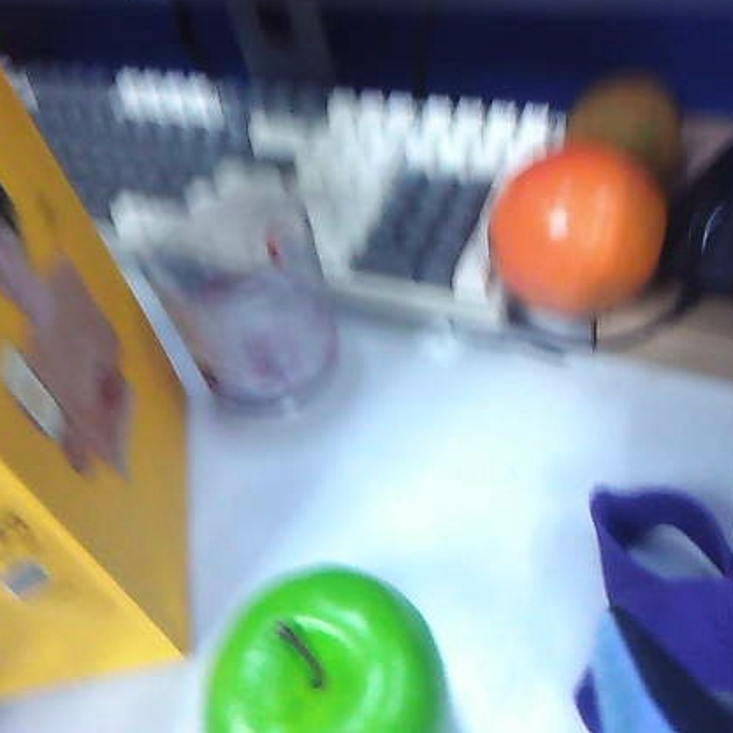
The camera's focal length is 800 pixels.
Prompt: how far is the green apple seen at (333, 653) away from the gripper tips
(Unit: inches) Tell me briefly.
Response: From the fingertips, the distance to the green apple seen at (333, 653) comes to 6.6 in.

